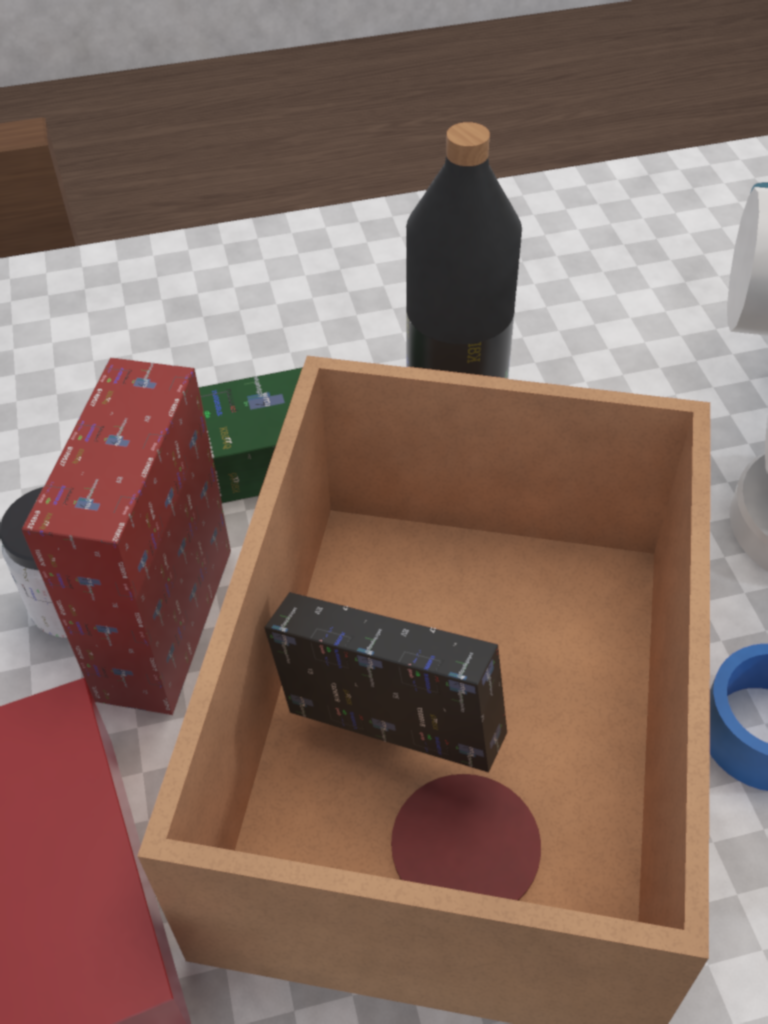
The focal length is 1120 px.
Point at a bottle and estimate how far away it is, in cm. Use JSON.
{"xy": [462, 264], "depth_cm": 82.0}
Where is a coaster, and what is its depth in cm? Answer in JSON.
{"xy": [467, 837], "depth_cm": 77.6}
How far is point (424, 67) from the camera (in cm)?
272.9
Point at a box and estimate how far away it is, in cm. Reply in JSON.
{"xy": [390, 679], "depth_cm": 72.3}
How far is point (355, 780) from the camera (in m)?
0.81
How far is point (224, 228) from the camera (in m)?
1.24
